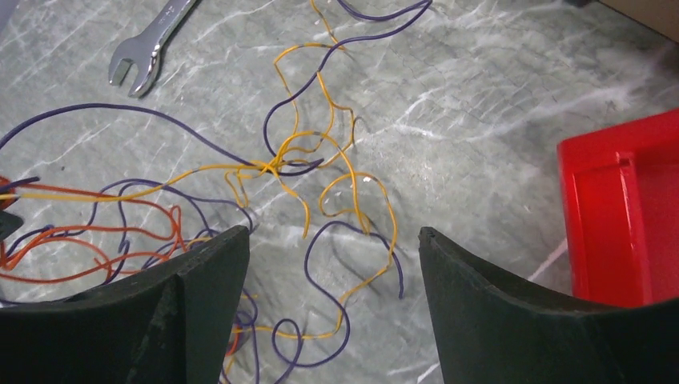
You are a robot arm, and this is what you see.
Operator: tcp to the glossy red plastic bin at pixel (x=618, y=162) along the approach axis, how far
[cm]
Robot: 0.9 cm more.
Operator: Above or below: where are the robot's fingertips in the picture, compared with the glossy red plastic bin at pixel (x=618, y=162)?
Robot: In the picture, the robot's fingertips are below the glossy red plastic bin at pixel (x=618, y=162).
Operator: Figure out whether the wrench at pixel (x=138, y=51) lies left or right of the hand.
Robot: Left, that's it.
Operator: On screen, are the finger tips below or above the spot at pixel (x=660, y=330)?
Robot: In the picture, the finger tips are above the spot at pixel (x=660, y=330).
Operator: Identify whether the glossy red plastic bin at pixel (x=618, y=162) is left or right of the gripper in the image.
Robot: Going by the photo, right.
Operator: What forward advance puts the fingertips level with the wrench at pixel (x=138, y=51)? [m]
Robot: Estimated 0.180 m.
